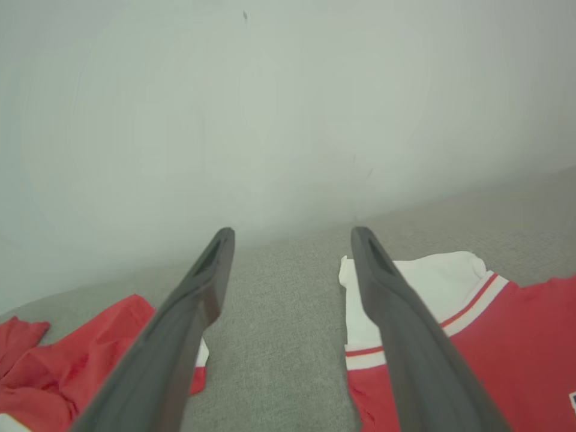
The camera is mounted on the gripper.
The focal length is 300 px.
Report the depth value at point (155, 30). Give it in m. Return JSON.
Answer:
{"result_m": 0.34}
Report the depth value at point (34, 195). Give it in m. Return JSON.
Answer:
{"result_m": 0.40}
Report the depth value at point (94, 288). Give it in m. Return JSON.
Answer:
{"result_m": 0.35}
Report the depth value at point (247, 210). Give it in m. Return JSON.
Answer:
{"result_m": 0.49}
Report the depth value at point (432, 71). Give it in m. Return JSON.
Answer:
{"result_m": 0.45}
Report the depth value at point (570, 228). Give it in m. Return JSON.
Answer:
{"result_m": 0.35}
